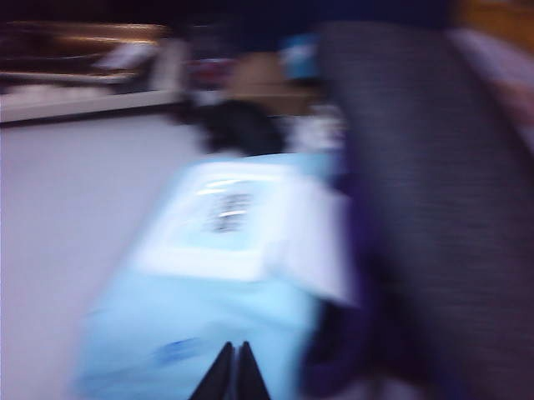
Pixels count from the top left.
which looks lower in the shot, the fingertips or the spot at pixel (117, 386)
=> The spot at pixel (117, 386).
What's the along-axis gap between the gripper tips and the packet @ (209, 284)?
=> About 8.1 cm.
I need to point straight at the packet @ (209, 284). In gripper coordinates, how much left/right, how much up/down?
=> 2.5 cm to the left / 5.8 cm down.
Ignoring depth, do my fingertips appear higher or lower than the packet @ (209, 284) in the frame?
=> Lower.
